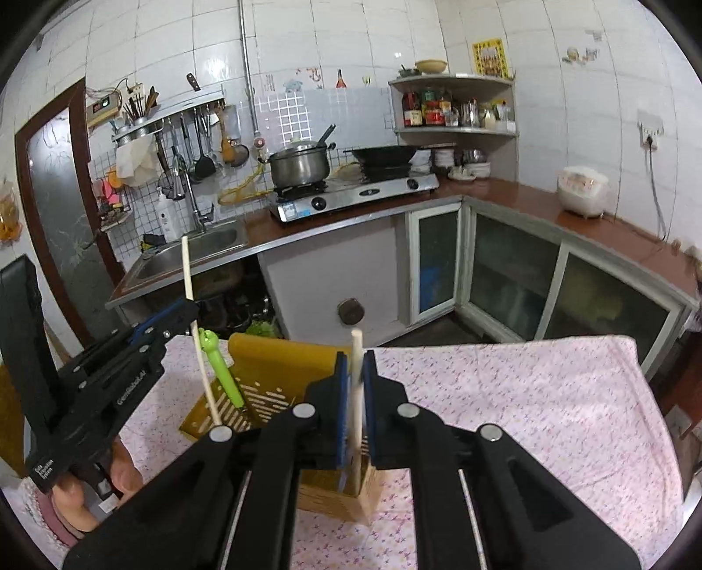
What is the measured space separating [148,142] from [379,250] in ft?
3.889

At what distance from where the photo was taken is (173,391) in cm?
34.8

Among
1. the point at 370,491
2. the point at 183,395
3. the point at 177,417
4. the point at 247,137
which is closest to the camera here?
the point at 370,491

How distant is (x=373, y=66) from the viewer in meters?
1.202

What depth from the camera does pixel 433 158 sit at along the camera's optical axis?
151.9cm

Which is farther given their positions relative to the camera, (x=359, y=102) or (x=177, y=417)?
(x=359, y=102)

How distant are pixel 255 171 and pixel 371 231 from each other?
69.2 centimetres

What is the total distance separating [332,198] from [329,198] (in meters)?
0.014

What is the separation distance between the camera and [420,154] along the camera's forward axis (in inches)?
54.73

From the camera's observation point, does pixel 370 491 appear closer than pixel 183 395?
Yes

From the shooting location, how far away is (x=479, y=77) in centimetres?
100.4

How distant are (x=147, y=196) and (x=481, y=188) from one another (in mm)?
1728

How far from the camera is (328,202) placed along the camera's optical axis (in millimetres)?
958

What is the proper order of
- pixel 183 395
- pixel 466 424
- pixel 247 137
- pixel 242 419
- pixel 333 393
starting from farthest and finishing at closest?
pixel 247 137, pixel 183 395, pixel 466 424, pixel 242 419, pixel 333 393

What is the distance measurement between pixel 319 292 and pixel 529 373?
2.928 ft

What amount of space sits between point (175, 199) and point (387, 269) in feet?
3.126

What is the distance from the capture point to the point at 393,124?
143.2 cm

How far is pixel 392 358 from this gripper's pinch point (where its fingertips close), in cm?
26.5

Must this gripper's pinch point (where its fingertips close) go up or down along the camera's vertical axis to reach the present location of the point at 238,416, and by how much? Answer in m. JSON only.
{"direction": "down", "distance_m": 0.091}

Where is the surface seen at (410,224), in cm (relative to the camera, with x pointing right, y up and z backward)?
(24.1, 26.2, -107.5)

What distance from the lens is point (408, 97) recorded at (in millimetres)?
1288

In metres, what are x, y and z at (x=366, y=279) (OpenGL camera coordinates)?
(0.063, 0.038, -1.191)

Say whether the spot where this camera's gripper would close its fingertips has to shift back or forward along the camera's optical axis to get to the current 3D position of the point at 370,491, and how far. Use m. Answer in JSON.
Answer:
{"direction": "forward", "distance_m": 0.027}

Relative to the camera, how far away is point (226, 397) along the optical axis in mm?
220

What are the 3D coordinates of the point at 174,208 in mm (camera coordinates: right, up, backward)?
(-892, 402, -1103)

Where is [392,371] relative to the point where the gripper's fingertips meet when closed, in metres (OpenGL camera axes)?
(0.054, -0.078, -0.230)

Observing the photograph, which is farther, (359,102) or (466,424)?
(359,102)
